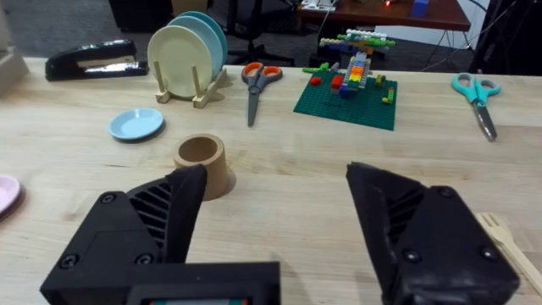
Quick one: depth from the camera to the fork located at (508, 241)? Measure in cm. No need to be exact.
32 centimetres
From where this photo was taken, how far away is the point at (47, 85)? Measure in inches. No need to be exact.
23 inches
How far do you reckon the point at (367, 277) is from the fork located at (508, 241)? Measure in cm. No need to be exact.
16 centimetres
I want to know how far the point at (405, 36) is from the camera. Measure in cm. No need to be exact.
276 centimetres
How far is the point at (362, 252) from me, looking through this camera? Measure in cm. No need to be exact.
32 centimetres
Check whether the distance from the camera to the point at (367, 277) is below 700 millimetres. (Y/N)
Y
